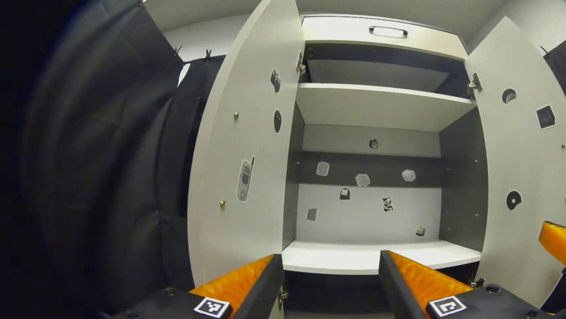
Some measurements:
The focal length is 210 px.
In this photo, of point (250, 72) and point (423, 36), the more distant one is point (423, 36).
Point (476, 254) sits 26.7 centimetres from the camera.
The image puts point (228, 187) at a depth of 20.3 centimetres.
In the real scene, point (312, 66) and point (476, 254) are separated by 85.1 centimetres, point to point.
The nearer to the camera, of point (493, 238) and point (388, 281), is point (388, 281).
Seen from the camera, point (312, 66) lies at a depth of 69.4 centimetres.
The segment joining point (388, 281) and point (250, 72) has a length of 27.1 centimetres.
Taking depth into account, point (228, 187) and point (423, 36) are 74.1 centimetres apart.
